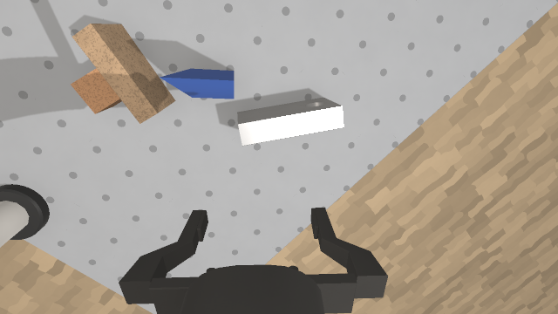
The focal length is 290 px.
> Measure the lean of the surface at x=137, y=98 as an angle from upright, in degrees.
80 degrees
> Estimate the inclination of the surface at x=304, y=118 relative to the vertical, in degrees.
89 degrees
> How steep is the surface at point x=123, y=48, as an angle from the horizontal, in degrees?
80 degrees
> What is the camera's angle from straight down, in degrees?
21 degrees
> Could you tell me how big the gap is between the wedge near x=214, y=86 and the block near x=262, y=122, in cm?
2.1 cm
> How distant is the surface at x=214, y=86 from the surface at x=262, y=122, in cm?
9.5 cm
